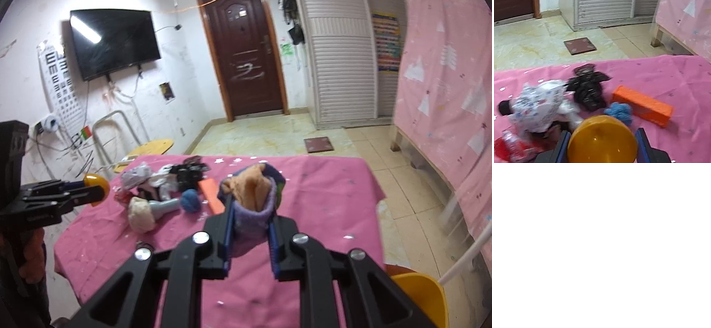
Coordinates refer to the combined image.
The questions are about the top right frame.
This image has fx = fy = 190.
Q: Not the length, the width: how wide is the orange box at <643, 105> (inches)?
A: 1.3 in
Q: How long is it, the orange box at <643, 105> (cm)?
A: 9.2 cm
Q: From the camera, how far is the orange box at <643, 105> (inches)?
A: 10.6 in
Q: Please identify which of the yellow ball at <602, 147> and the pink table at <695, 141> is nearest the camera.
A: the yellow ball
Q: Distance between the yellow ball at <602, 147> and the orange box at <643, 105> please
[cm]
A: 17.5 cm
